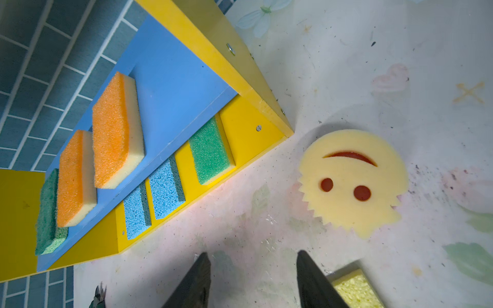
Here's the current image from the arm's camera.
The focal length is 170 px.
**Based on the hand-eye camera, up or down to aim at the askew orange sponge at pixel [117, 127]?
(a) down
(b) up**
(b) up

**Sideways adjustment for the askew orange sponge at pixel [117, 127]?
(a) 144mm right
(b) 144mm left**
(b) 144mm left

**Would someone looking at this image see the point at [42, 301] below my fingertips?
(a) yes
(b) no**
(a) yes

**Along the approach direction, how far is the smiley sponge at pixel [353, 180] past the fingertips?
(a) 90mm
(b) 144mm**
(a) 90mm

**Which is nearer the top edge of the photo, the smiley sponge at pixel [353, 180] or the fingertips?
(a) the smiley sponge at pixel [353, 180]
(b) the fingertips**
(a) the smiley sponge at pixel [353, 180]

